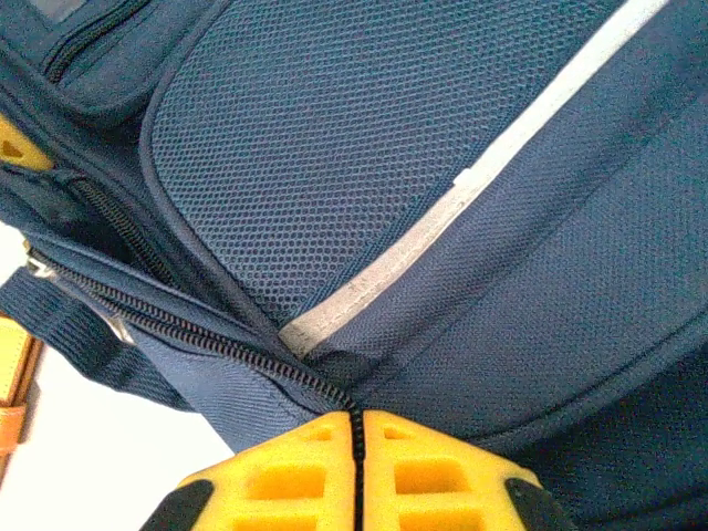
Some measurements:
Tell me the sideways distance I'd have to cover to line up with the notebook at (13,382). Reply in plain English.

Estimate: 16.7cm left.

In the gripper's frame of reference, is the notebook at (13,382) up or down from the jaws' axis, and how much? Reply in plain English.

Move 6.9cm down.

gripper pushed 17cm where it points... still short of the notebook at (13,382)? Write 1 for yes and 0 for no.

0

